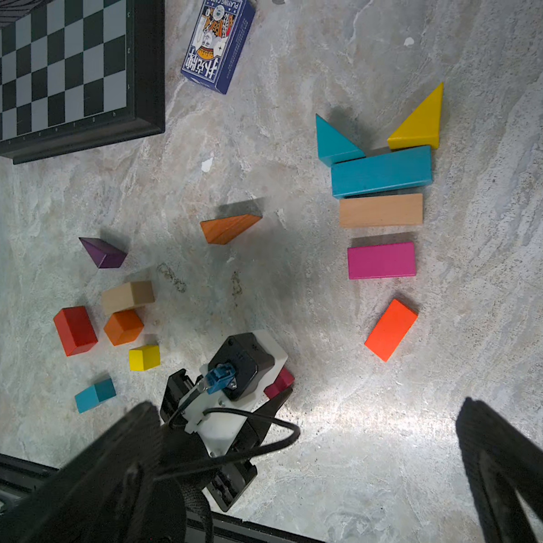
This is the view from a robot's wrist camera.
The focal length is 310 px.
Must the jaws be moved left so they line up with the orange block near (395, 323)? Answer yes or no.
No
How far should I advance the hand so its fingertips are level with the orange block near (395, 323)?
Roughly 16.4cm
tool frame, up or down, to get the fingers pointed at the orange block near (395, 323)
Down
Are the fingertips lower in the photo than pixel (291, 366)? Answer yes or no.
Yes
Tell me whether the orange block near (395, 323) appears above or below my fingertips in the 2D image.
Above
